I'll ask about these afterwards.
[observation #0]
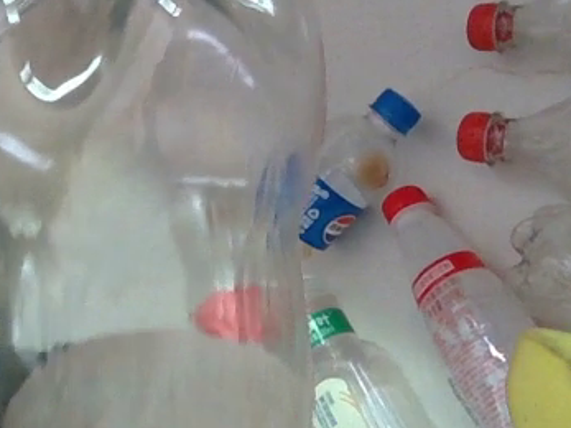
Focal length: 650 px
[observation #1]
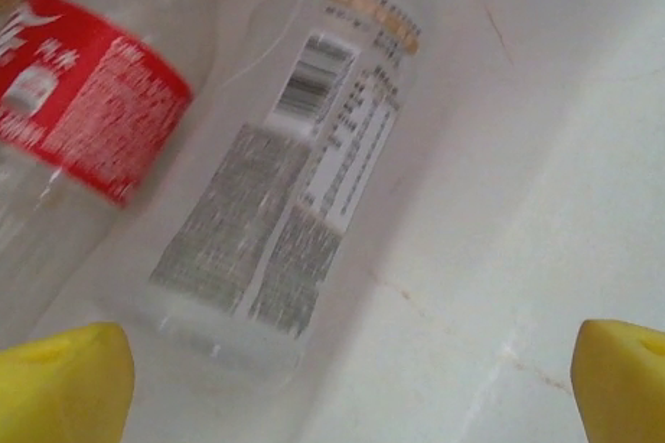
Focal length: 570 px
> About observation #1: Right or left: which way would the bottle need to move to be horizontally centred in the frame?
Right.
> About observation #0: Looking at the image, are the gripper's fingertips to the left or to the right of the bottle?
Left.
